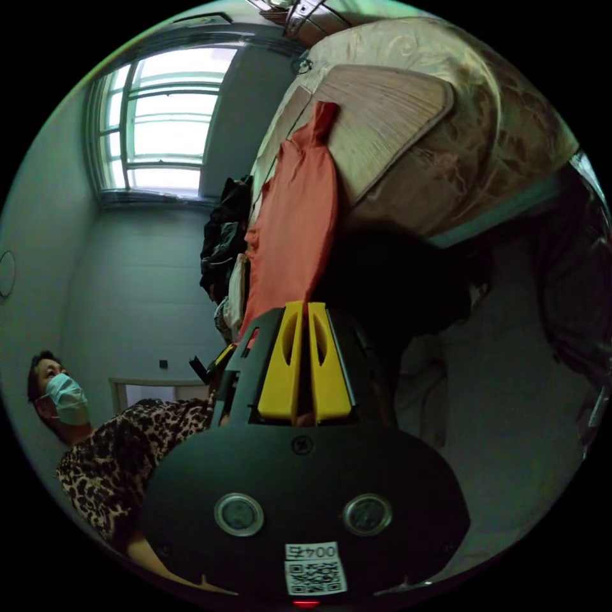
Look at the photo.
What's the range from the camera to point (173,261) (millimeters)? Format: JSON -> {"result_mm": 2055}
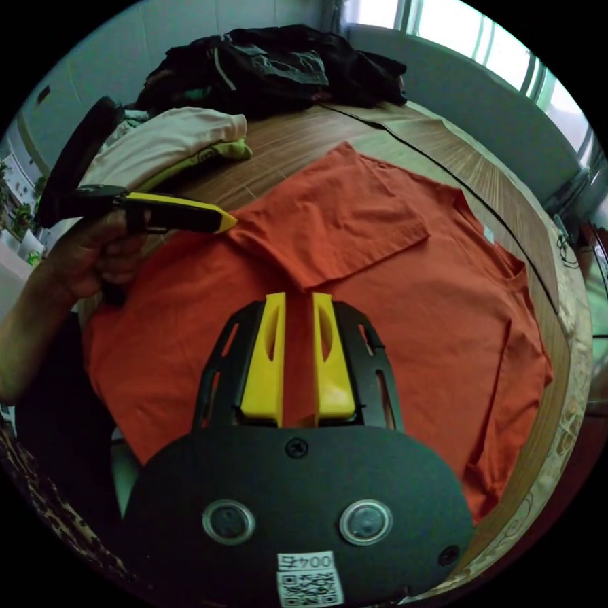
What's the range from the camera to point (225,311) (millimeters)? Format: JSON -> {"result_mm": 174}
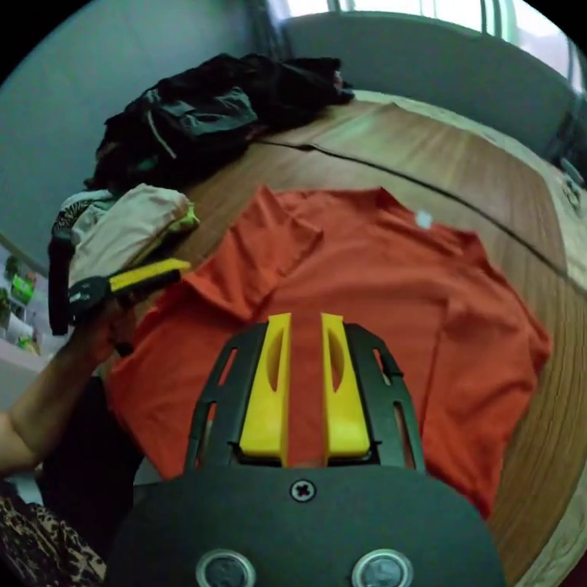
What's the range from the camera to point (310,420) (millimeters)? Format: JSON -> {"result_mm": 229}
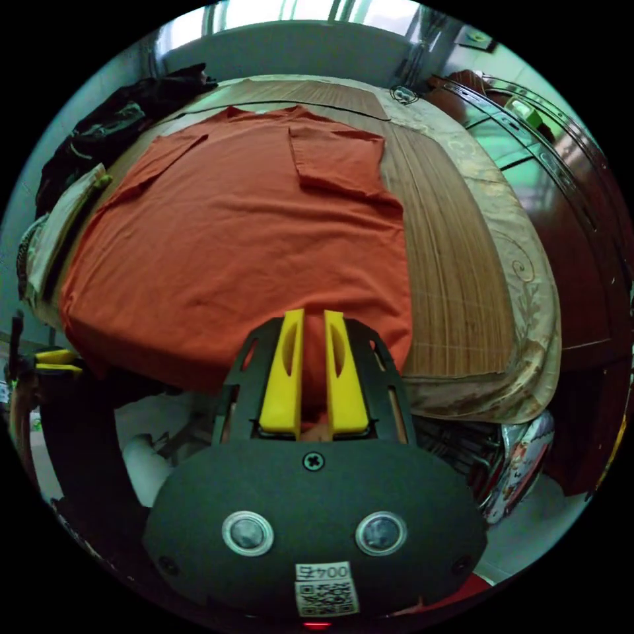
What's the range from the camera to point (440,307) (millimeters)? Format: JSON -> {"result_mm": 204}
